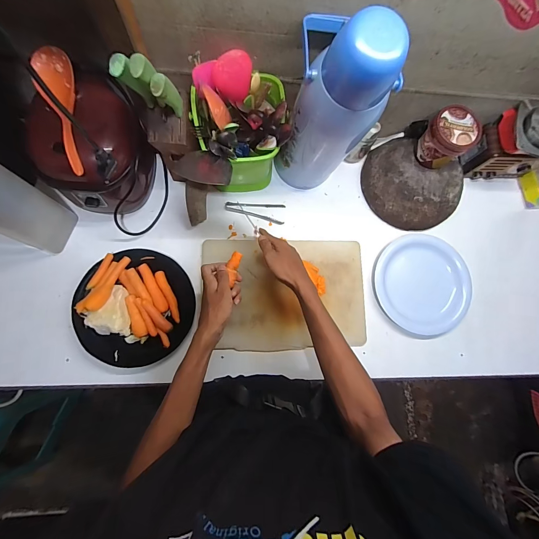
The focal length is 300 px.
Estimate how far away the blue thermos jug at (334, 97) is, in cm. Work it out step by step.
Edges: (362, 9), (327, 179)
Real size ≈ 29.7 cm
Size in pixels = √((362 - 327)² + (179 - 9)²) = 174 px
Depth = focal length · real size / size in pixels = 300 · 29.7 / 174 = 51.2 cm
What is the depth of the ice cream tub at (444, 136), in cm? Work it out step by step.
Edges: (416, 158), (475, 116)
Real size ≈ 15.1 cm
Size in pixels = √((475 - 416)² + (158 - 116)²) = 72 px
Depth = focal length · real size / size in pixels = 300 · 15.1 / 72 = 62.9 cm
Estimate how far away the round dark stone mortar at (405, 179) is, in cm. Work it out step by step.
Edges: (360, 184), (463, 184)
Real size ≈ 23.7 cm
Size in pixels = 463 - 360 = 103 px
Depth = focal length · real size / size in pixels = 300 · 23.7 / 103 = 69.0 cm
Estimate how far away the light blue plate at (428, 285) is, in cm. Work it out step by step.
Edges: (421, 233), (421, 338)
Real size ≈ 23.5 cm
Size in pixels = 338 - 233 = 105 px
Depth = focal length · real size / size in pixels = 300 · 23.5 / 105 = 67.1 cm
